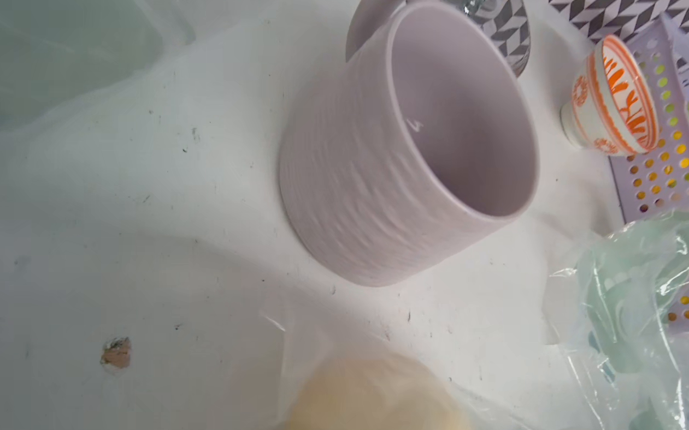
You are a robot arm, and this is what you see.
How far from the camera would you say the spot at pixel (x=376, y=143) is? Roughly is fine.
13 cm, roughly.
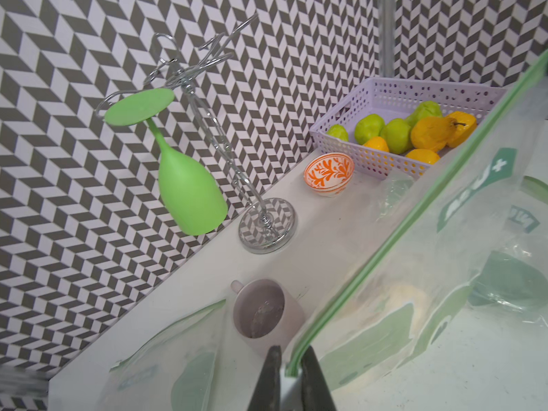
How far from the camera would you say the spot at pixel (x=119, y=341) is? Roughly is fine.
49 cm, roughly.
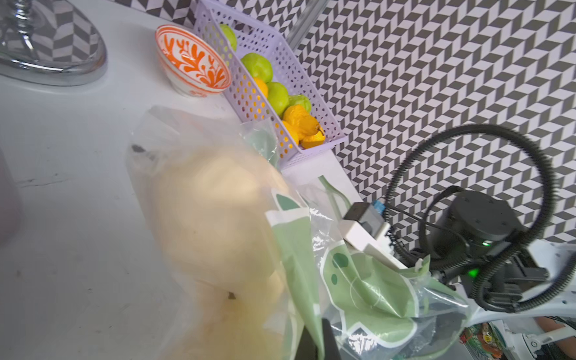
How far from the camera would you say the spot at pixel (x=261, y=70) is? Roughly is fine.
50 cm, roughly.
